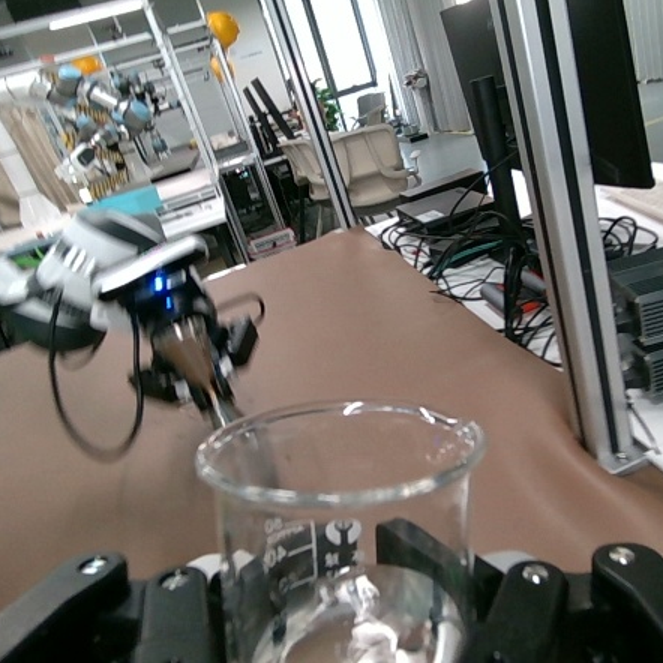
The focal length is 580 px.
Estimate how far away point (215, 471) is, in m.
0.104
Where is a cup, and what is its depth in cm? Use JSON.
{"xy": [348, 564], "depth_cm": 9.6}
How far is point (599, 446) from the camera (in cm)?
52.5
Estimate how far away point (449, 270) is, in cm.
111.3
